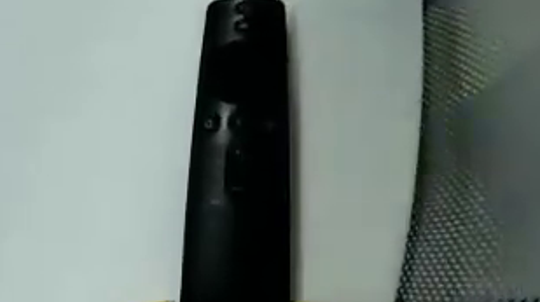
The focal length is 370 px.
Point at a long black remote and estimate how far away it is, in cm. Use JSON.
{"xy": [235, 295], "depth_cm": 10.4}
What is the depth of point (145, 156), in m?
0.150
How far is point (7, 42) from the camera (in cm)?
18.4
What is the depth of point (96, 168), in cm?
14.9
